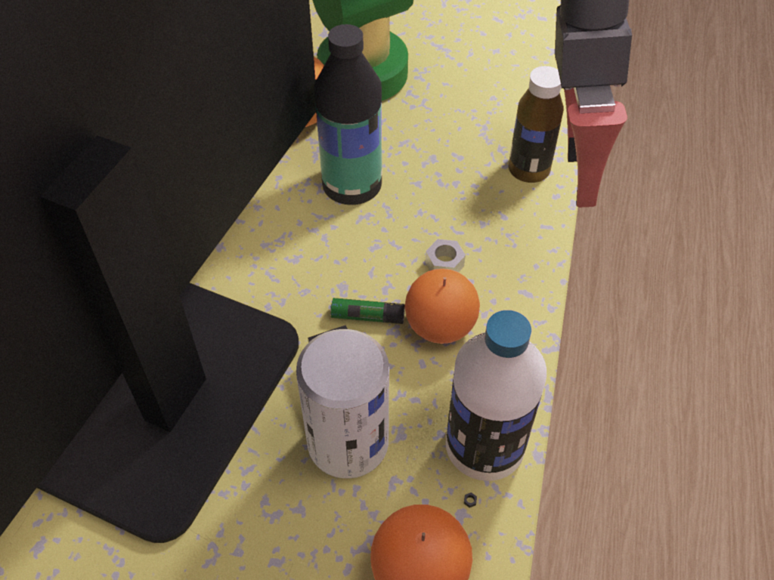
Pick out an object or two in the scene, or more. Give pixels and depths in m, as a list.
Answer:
- monitor [106, 251]: 0.533 m
- bottle [537, 127]: 0.827 m

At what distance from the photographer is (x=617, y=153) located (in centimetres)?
200.3

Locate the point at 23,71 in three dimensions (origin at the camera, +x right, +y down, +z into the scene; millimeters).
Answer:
(-189, -114, 453)

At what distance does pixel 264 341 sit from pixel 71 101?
1.027 feet

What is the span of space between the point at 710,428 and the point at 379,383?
3.801 feet

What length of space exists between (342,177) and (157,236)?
0.29m

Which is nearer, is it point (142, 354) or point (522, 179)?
point (142, 354)

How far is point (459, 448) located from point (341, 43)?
34.9cm

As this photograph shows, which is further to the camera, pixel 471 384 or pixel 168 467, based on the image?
pixel 168 467

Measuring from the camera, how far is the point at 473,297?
2.428 ft

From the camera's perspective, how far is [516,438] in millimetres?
642

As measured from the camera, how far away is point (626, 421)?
1.59m

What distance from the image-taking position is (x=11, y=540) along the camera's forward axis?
664mm

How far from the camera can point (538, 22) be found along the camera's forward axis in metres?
1.04

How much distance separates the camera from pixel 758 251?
1.83 metres

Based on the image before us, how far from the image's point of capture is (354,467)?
67.5 cm

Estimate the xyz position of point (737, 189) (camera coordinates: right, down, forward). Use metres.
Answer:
(0.778, -0.224, 1.938)

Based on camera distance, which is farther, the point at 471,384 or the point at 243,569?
the point at 243,569
